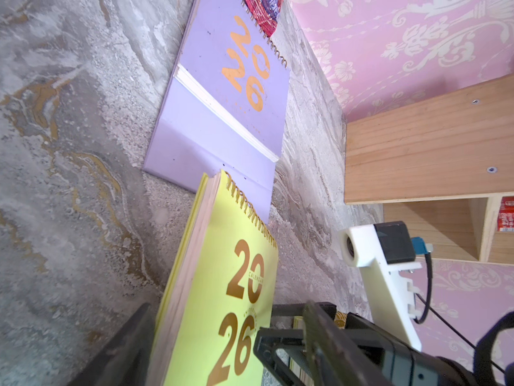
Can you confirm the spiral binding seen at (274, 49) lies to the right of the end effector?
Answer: yes
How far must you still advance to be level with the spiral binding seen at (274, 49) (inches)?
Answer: 10.7 in
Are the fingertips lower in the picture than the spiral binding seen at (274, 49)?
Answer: yes
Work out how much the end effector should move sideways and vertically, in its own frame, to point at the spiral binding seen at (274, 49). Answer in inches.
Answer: right by 2.3 in and up by 4.5 in
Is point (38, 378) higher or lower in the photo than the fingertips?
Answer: lower
